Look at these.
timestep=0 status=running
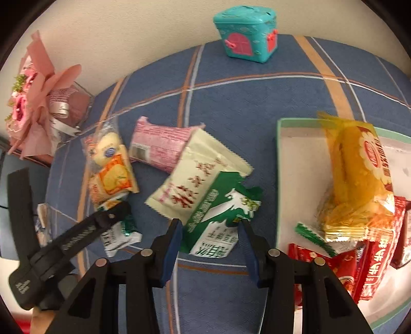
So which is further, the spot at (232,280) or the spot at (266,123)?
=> The spot at (266,123)
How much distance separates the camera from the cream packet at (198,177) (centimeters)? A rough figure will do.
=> 14 centimetres
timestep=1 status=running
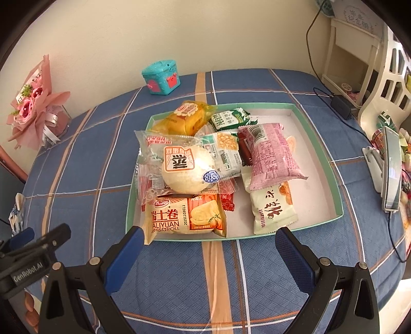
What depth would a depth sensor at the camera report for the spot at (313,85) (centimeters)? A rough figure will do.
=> 35 centimetres
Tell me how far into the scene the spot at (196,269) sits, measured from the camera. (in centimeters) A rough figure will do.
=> 17 centimetres
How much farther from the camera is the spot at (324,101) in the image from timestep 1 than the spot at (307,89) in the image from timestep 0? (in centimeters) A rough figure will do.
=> 14 centimetres
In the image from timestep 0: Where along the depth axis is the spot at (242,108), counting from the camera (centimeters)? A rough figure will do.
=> 17 centimetres
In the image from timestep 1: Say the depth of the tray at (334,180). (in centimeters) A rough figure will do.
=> 18 centimetres
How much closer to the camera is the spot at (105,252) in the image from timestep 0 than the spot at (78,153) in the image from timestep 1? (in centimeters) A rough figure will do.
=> 13 centimetres
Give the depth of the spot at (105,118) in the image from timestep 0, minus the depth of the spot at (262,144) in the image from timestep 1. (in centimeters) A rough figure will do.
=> 11 centimetres
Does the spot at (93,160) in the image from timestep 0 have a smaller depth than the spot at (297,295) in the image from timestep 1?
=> No
